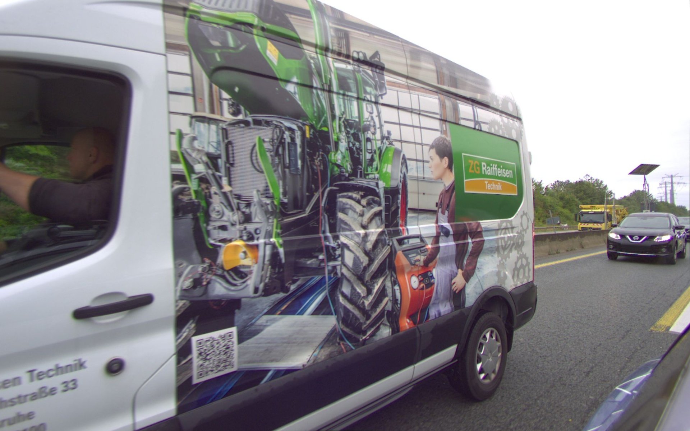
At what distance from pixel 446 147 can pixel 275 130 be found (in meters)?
1.51

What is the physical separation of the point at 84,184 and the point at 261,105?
2.55ft

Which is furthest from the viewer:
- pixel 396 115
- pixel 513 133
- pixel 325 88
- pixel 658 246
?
pixel 658 246

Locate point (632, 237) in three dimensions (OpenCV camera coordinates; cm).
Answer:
(974, 83, 1188)

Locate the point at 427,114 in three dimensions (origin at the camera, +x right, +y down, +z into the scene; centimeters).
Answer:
(61, -65, 248)

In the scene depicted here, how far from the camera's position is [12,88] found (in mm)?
1372

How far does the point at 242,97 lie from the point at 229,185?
413 mm

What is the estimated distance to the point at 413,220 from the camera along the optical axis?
2.30m

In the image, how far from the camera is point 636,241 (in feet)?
38.7

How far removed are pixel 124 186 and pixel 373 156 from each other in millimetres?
1125

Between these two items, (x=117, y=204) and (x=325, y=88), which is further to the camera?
(x=325, y=88)

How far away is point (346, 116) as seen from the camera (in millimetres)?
2035

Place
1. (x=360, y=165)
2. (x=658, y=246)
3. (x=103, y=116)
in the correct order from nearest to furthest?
(x=103, y=116) → (x=360, y=165) → (x=658, y=246)

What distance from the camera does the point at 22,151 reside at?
1.10m

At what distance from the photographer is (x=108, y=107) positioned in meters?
1.34

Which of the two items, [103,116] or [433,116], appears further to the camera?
[433,116]

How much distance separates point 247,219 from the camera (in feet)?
5.30

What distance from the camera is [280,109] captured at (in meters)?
1.63

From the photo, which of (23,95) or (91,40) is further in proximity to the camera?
(23,95)

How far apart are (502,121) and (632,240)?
12.1m

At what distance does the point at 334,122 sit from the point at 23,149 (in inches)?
46.5

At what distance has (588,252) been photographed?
14.5 metres

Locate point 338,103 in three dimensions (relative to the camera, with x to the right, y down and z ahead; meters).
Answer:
(-0.01, -0.52, 1.79)
